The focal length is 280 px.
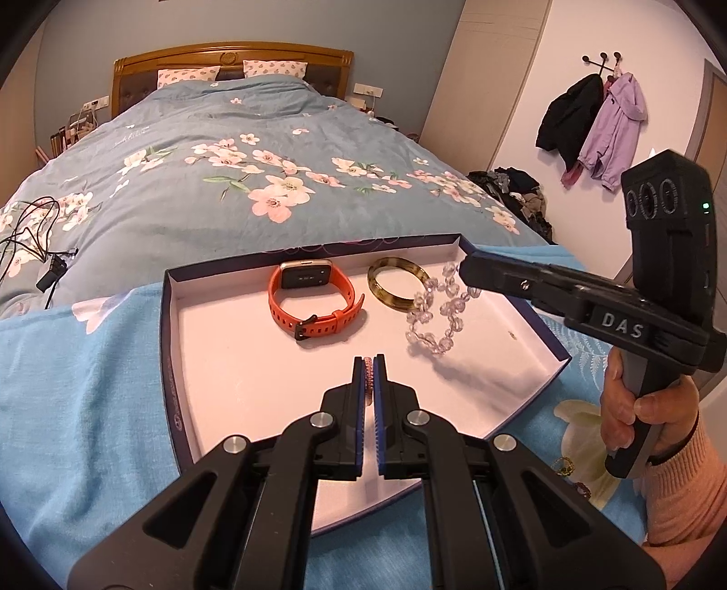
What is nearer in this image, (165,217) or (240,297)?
(240,297)

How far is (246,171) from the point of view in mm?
441

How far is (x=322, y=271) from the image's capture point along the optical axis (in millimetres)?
222

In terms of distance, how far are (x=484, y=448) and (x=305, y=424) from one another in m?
0.055

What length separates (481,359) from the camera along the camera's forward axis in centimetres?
22.2

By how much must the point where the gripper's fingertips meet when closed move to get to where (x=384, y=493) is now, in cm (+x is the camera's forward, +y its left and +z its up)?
(0.0, -1.0, -8.1)

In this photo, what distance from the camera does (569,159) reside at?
1.110 m

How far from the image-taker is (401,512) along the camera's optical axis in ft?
0.407

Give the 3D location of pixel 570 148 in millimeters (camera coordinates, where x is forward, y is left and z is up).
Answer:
(1068, -1108, 784)

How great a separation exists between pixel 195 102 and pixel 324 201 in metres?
1.217

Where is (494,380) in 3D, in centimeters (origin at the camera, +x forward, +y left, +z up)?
(20.9, -10.6, -7.3)

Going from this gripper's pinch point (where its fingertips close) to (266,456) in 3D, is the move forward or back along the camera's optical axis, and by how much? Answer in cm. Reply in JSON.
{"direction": "back", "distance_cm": 6.3}

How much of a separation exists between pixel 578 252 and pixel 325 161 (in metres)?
1.485

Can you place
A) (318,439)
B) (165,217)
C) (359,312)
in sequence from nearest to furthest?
(318,439) < (359,312) < (165,217)

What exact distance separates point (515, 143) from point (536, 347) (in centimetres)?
189.2

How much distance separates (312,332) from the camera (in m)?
0.191

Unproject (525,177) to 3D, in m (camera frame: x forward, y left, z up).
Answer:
(1.433, -0.983, 0.718)

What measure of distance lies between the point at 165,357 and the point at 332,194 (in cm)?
44.4

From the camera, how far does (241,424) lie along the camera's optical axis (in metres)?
0.140

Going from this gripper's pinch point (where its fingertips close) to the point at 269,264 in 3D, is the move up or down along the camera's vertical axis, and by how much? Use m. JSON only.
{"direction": "up", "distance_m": 0.057}

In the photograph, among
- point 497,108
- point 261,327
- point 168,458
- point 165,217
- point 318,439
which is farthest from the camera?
point 497,108

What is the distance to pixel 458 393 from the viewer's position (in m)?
0.192

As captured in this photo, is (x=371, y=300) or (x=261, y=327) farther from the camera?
(x=371, y=300)

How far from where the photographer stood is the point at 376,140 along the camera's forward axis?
3.287ft

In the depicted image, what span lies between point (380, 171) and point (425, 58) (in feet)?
6.582

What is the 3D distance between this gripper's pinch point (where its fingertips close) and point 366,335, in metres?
0.081

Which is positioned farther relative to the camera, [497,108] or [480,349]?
[497,108]
